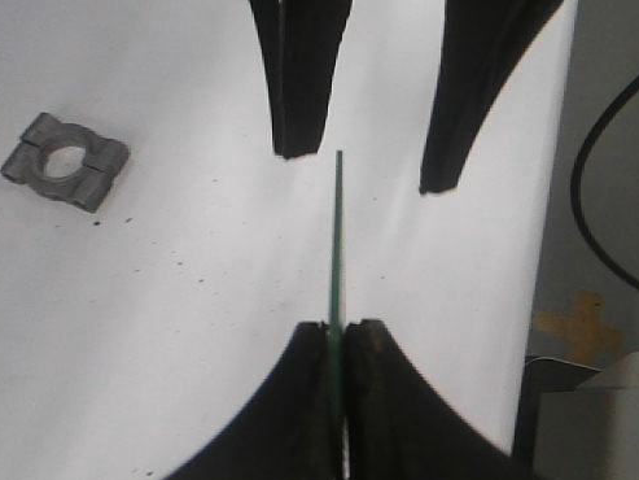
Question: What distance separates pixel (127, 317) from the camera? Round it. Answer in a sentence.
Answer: The range from the camera to pixel (127, 317) is 0.30 metres.

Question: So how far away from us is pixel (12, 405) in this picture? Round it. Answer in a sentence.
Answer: Along the camera's viewing axis, pixel (12, 405) is 0.28 metres out.

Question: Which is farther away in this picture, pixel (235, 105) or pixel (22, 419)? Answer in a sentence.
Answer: Given pixel (235, 105) and pixel (22, 419), the farther one from the lens is pixel (235, 105).

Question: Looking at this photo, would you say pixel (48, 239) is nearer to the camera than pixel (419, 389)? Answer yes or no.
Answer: No

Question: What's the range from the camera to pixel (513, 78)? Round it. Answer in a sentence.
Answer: Seen from the camera, pixel (513, 78) lies at a depth of 0.35 metres.

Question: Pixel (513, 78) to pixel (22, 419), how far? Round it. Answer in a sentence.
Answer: Measured point to point, pixel (513, 78) and pixel (22, 419) are 0.30 metres apart.

